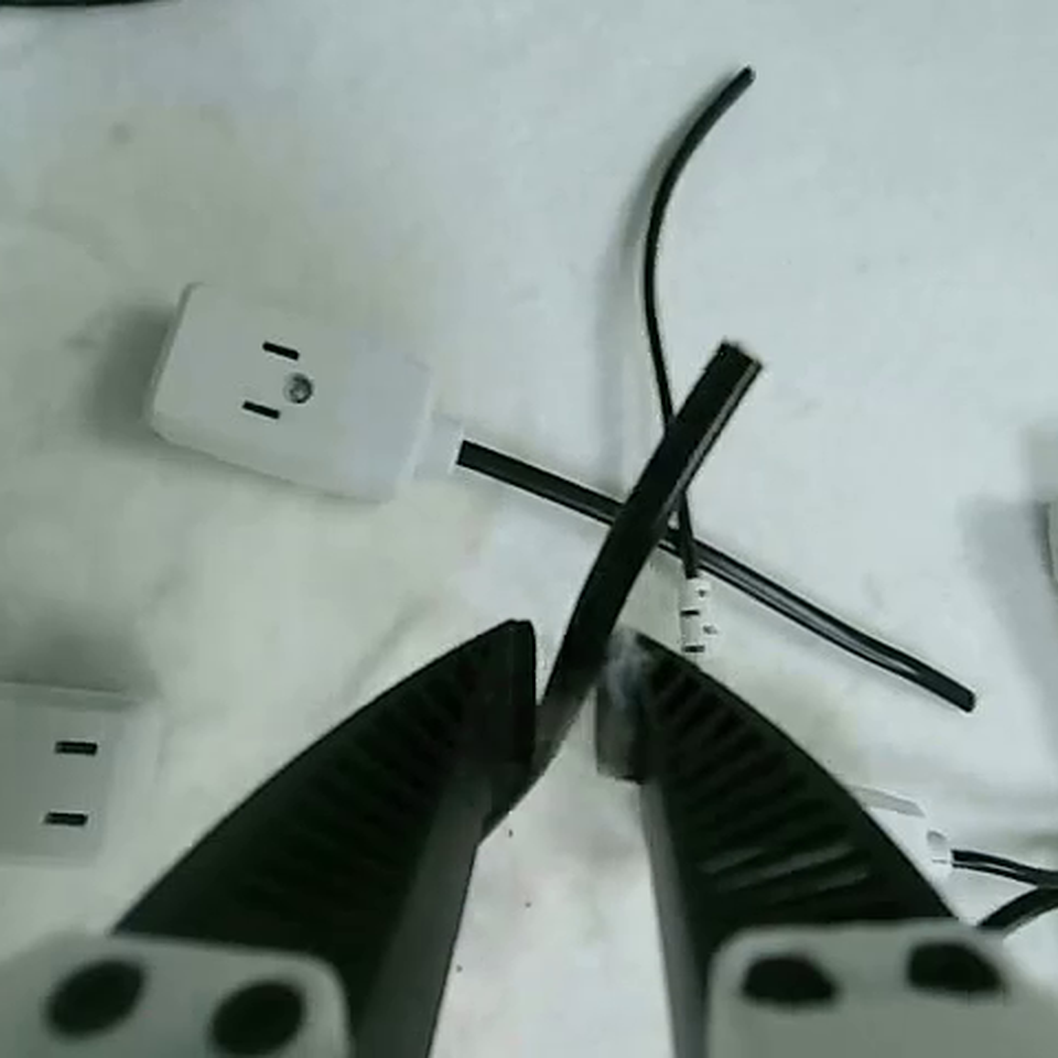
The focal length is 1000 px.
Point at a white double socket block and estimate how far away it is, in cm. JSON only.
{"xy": [5, 763], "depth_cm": 18.0}
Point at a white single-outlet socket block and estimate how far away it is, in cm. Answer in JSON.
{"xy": [294, 400], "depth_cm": 19.5}
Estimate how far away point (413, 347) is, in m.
0.223
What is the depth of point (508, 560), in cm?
21.9
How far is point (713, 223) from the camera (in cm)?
24.3
